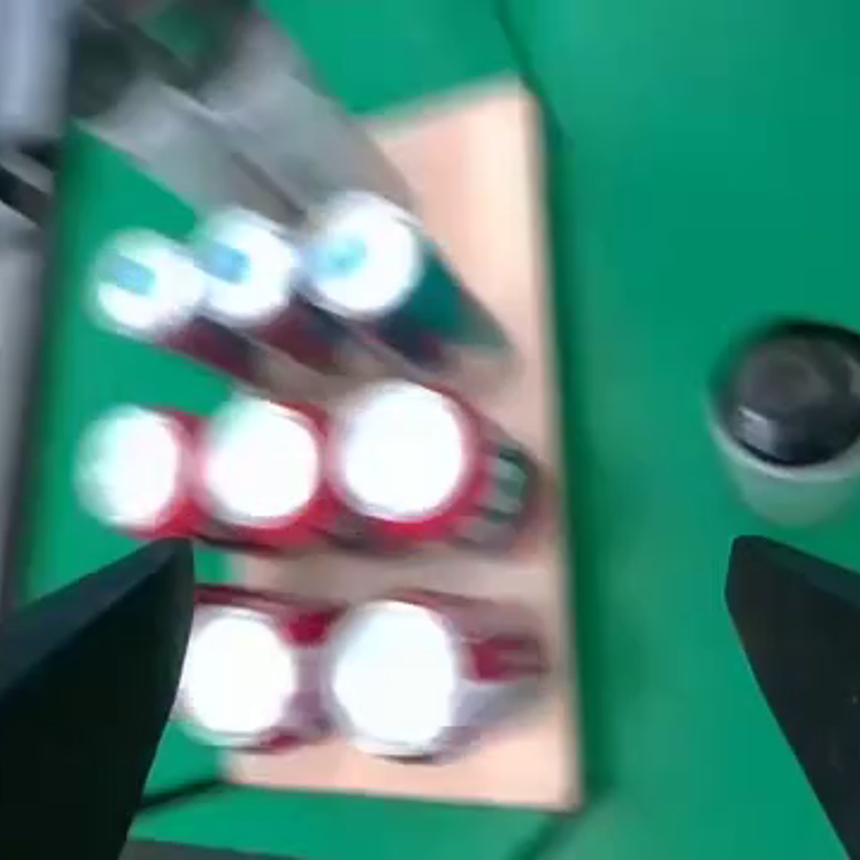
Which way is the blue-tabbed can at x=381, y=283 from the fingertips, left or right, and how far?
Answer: Left by 0.015 m.
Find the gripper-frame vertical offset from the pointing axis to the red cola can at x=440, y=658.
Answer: Down by 0.107 m.
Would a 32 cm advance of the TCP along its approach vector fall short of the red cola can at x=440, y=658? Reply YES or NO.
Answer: NO.
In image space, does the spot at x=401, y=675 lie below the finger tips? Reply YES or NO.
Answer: YES.
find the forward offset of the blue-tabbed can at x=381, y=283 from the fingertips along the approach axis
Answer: 0.202 m.
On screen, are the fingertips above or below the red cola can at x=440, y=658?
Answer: Above.
